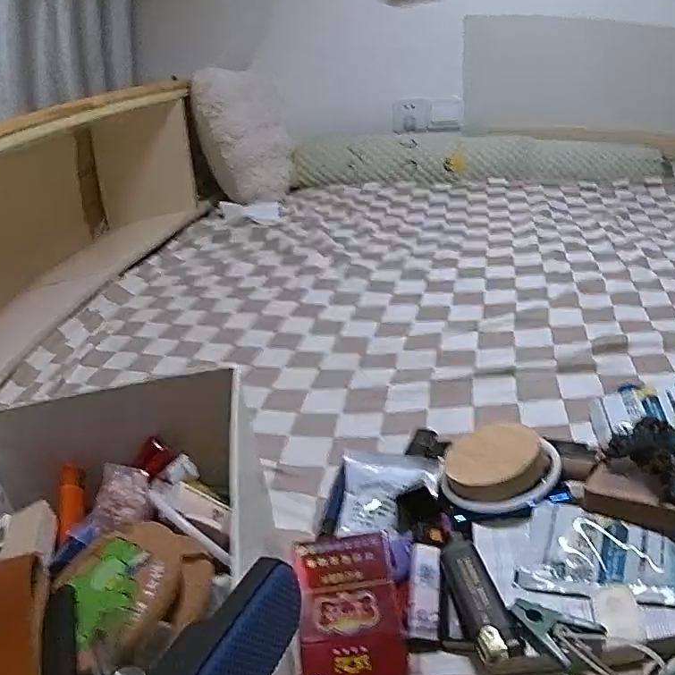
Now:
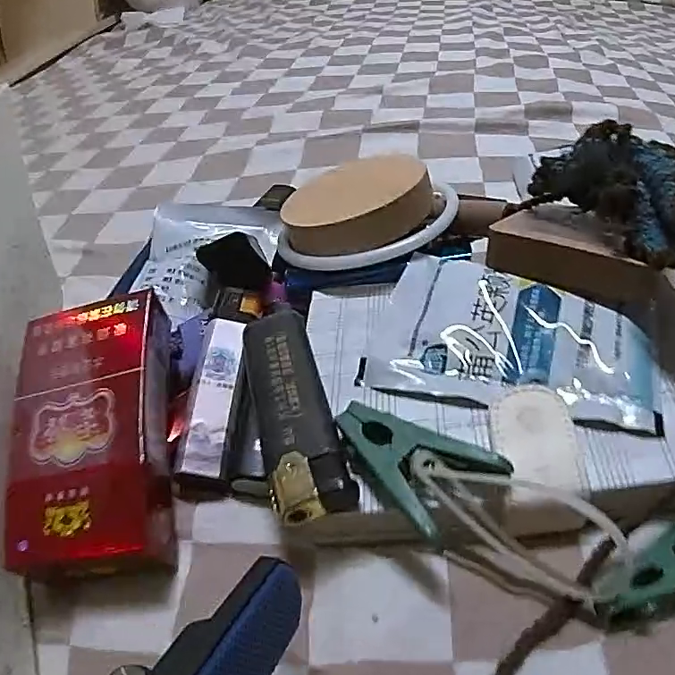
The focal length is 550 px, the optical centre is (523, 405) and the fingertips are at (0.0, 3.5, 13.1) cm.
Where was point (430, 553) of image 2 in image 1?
out of view
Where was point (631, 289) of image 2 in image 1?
[669, 521]
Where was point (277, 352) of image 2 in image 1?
[468, 570]
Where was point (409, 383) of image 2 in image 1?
[545, 585]
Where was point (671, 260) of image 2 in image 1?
out of view
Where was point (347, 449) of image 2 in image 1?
[517, 624]
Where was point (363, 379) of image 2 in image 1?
[517, 583]
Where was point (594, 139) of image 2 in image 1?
[645, 429]
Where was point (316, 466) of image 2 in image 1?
[502, 634]
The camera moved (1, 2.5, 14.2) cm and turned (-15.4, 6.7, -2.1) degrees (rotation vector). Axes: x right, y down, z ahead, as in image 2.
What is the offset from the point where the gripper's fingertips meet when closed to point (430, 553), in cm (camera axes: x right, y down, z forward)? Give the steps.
Match in image 1: out of view, so can't triangulate
Depth by eye ≈ 15.1 cm
Right of the camera = (x − centre x) × depth ÷ focal length = (430 − 523) × 15.1 ÷ 550 = -2.6 cm
Down from the camera = (y − centre y) × depth ÷ focal length = (553 − 405) × 15.1 ÷ 550 = 4.1 cm
From the fingertips = (right, down, depth) − fingertips = (-2.6, 4.1, 15.1) − (0.0, 3.5, 13.1) = (-2.6, 0.6, 2.0) cm
Would the fingertips close on that exact spot? no
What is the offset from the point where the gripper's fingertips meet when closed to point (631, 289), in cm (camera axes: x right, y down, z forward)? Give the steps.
Match in image 1: (669, 521)
Lens distortion: too large to triangulate
Depth by eye ≈ 18.5 cm
Right of the camera = (x − centre x) × depth ÷ focal length = (631 − 523) × 18.5 ÷ 550 = 3.6 cm
Down from the camera = (y − centre y) × depth ÷ focal length = (289 − 405) × 18.5 ÷ 550 = -3.9 cm
From the fingertips = (right, down, depth) − fingertips = (3.6, -3.9, 18.5) − (0.0, 3.5, 13.1) = (3.6, -7.4, 5.4) cm
Would the fingertips close on that exact spot? no
